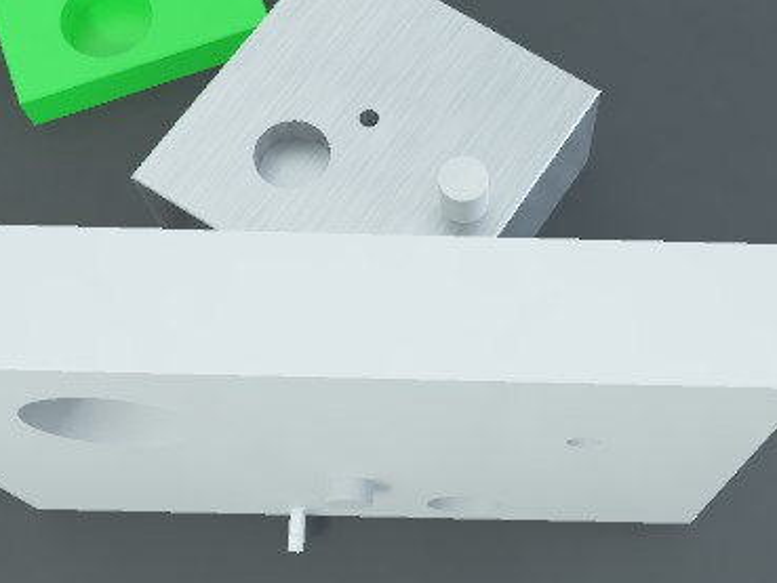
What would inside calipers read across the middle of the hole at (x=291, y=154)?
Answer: about 23 millimetres
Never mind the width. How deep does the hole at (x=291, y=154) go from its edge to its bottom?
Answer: about 10 millimetres
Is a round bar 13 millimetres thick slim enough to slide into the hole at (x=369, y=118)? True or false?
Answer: false
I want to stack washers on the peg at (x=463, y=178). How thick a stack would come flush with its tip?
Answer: about 14 millimetres
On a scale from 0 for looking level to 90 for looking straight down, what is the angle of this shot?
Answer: about 67 deg
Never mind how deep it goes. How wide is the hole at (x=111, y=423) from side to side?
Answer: about 39 millimetres
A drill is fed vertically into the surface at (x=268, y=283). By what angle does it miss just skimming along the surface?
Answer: about 90 deg
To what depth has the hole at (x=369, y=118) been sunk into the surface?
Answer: about 7 millimetres
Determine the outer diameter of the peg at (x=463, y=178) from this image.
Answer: about 14 millimetres
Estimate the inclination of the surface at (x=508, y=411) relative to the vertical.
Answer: about 0 deg
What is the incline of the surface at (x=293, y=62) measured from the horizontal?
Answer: about 0 deg
